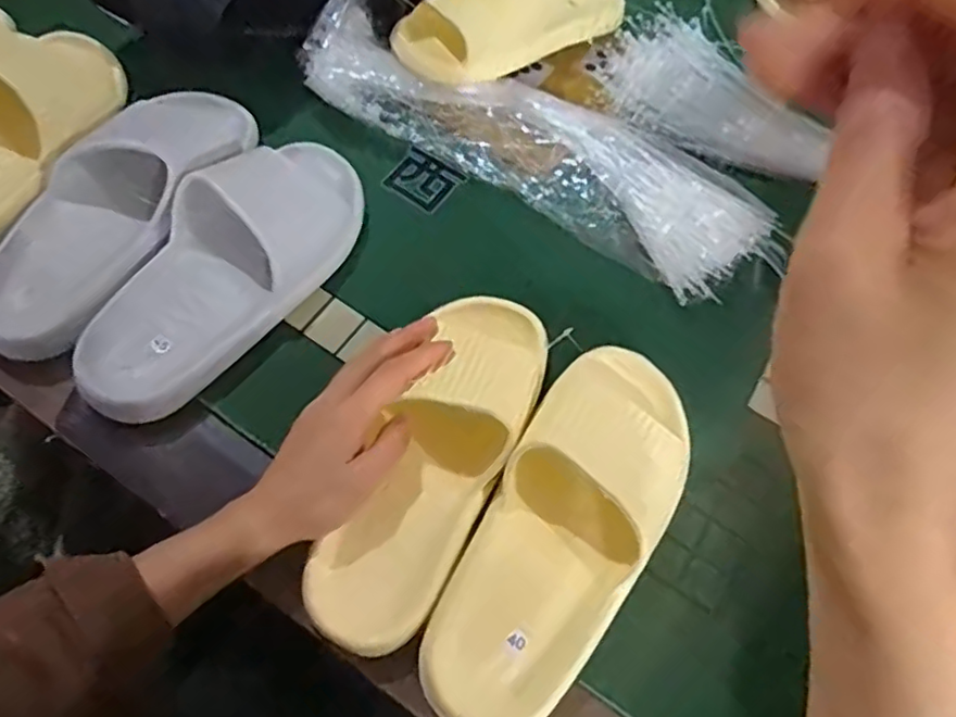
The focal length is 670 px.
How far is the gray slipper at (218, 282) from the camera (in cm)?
47.1
